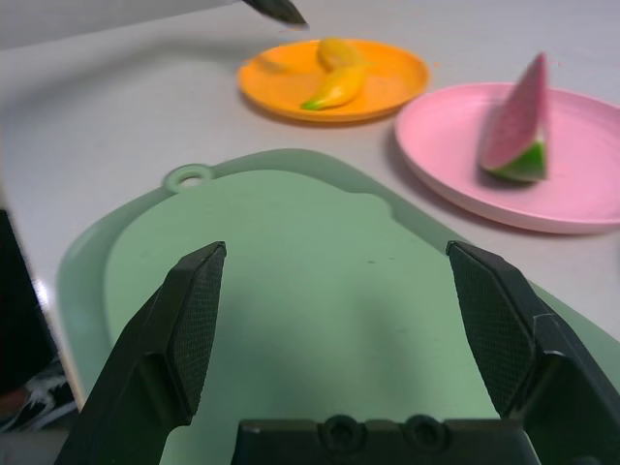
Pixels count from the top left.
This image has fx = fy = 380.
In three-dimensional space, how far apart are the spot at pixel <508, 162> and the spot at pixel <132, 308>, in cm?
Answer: 25
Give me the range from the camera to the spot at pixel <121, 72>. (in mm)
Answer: 469
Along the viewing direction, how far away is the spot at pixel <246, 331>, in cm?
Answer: 20
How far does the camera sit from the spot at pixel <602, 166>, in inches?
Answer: 11
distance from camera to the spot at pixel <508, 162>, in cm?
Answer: 25
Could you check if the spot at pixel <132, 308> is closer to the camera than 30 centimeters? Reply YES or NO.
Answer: YES
